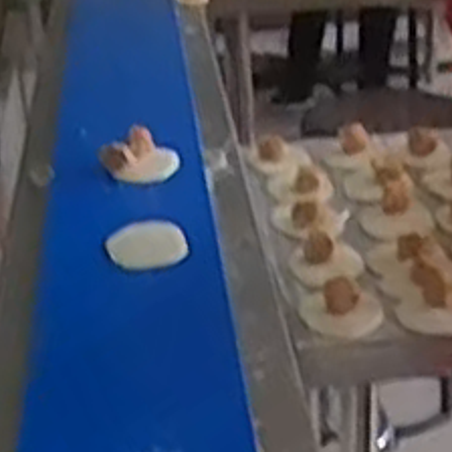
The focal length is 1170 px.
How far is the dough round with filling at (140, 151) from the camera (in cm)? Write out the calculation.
Edges: (119, 181), (168, 147)
True size ~ 7.8 cm
Apparent size = sqrt((168 - 119)**2 + (181 - 147)**2) = 60 px
Distance = focal length * true size / apparent size = 1170 * 7.8 / 60 = 152.1 cm
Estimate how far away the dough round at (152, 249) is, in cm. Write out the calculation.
Edges: (105, 252), (188, 240)
True size ~ 9.3 cm
Apparent size = sqrt((188 - 105)**2 + (252 - 240)**2) = 84 px
Distance = focal length * true size / apparent size = 1170 * 9.3 / 84 = 129.5 cm
